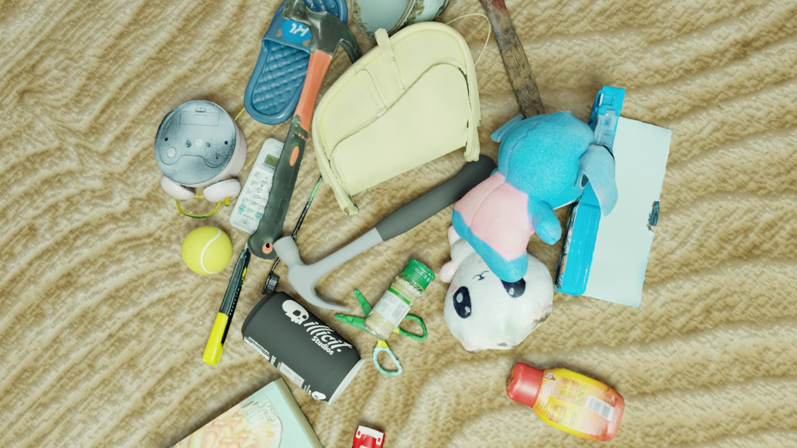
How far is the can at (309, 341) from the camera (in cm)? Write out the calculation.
Edges: (253, 308), (348, 384)
Real size parallel to the image plane ~ 15.5 cm
Size in the image = sqrt((348 - 253)**2 + (384 - 308)**2) = 122 px
Focal length ~ 570 px
Distance from the camera = focal length * real size / size in the image = 570 * 15.5 / 122 = 72.4 cm
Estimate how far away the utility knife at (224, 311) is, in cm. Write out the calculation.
Edges: (247, 242), (207, 364)
Real size parallel to the image plane ~ 17.2 cm
Size in the image = sqrt((247 - 207)**2 + (364 - 242)**2) = 128 px
Distance from the camera = focal length * real size / size in the image = 570 * 17.2 / 128 = 76.6 cm
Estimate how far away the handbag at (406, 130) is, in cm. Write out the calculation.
Edges: (451, 27), (346, 212)
Real size parallel to the image plane ~ 26.7 cm
Size in the image = sqrt((451 - 346)**2 + (212 - 27)**2) = 213 px
Distance from the camera = focal length * real size / size in the image = 570 * 26.7 / 213 = 71.5 cm
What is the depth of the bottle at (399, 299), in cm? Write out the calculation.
Edges: (425, 265), (372, 335)
Real size parallel to the image plane ~ 11.2 cm
Size in the image = sqrt((425 - 372)**2 + (335 - 265)**2) = 88 px
Distance from the camera = focal length * real size / size in the image = 570 * 11.2 / 88 = 72.5 cm
